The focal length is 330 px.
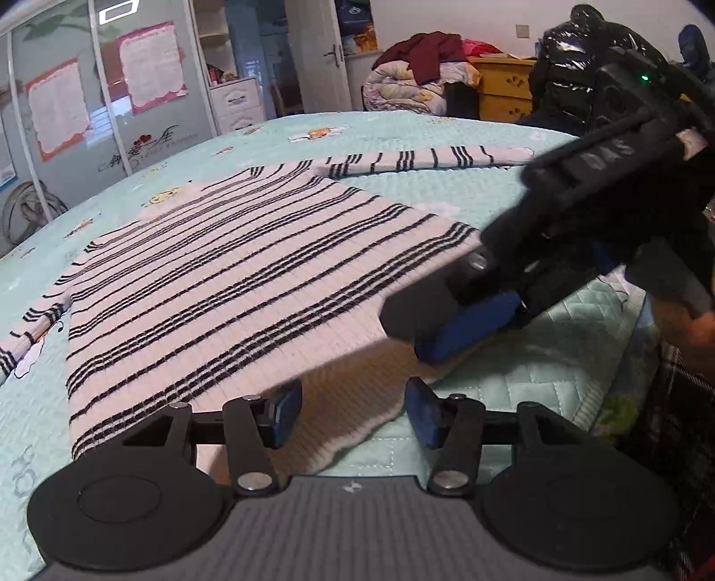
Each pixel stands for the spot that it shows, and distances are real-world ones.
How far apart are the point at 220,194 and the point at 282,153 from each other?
288 millimetres

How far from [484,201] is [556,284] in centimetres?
24.2

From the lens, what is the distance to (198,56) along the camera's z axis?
1.660 meters

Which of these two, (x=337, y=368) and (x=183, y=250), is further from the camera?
(x=183, y=250)

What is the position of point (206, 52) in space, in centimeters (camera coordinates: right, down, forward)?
(-115.9, -199.1, 189.5)

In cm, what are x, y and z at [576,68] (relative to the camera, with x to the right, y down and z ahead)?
(73.2, -76.8, 68.9)

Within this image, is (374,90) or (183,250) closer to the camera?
(183,250)

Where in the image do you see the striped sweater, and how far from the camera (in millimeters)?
(232, 276), 280 millimeters

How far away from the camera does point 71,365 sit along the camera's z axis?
0.210 metres

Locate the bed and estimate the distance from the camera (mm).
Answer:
(468, 130), 684 mm

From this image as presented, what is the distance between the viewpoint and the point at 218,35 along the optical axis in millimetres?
1827

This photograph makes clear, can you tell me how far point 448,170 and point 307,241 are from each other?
0.915 feet

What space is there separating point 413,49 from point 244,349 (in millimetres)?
1808

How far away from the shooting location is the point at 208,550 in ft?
0.121

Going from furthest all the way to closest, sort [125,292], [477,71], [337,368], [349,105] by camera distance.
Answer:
1. [349,105]
2. [477,71]
3. [125,292]
4. [337,368]

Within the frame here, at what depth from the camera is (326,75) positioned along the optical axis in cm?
240.9

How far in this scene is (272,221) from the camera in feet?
1.185

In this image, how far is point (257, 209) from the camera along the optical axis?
1.332ft

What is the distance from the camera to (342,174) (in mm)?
486
